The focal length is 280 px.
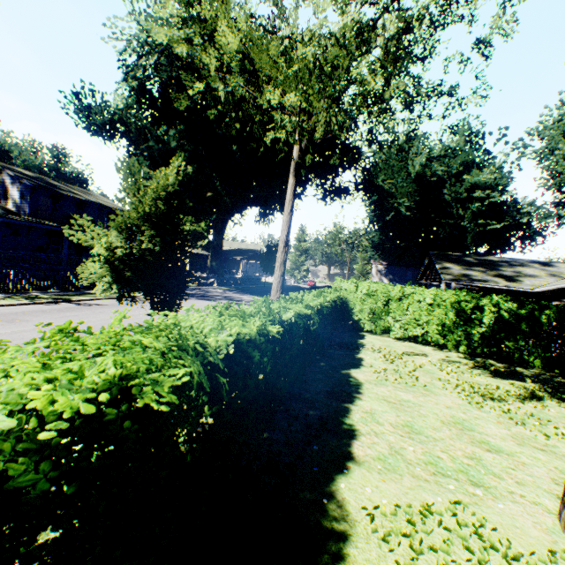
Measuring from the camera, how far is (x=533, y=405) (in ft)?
26.5

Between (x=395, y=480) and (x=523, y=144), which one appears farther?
(x=523, y=144)

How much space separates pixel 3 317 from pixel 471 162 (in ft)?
156

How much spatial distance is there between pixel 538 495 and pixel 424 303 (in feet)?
35.1

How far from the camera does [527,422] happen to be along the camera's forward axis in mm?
6910

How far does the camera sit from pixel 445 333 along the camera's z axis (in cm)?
1491

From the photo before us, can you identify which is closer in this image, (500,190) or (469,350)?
(469,350)

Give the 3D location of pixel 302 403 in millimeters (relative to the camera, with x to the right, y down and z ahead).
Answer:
(460, 2789, 6539)

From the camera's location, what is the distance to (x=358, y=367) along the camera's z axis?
31.8 feet

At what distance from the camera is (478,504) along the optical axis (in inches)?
158

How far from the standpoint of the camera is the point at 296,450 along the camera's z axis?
4.76 meters

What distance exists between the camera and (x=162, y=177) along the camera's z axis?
20.9ft

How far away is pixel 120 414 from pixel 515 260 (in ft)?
83.1

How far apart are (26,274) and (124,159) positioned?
50.3 ft

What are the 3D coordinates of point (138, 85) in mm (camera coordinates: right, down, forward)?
(-12813, -17516, 25078)

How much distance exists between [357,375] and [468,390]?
10.7ft

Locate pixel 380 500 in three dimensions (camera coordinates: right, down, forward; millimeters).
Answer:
(1338, 2997, 3875)

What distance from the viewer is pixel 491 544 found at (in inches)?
134

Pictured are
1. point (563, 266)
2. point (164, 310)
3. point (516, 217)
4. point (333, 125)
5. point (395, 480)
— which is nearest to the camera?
point (395, 480)

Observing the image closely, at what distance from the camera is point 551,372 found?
12.2 m

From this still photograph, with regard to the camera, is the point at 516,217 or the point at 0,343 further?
the point at 516,217

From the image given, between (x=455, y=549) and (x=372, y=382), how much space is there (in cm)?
517

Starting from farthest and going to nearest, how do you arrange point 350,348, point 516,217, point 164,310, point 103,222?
point 516,217, point 103,222, point 350,348, point 164,310
